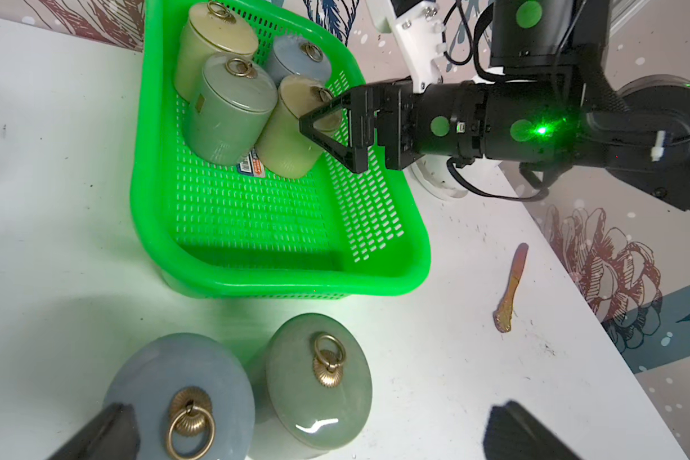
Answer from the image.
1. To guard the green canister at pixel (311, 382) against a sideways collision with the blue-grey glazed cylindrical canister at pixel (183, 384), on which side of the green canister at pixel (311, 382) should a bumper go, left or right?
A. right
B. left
B
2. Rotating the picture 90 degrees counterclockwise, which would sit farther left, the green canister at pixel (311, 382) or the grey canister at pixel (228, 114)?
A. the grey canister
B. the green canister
A
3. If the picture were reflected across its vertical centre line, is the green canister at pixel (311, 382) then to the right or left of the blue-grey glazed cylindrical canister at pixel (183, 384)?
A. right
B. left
B
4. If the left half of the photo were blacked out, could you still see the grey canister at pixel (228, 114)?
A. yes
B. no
B
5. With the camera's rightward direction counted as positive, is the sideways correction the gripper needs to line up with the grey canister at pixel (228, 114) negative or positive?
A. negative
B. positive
A
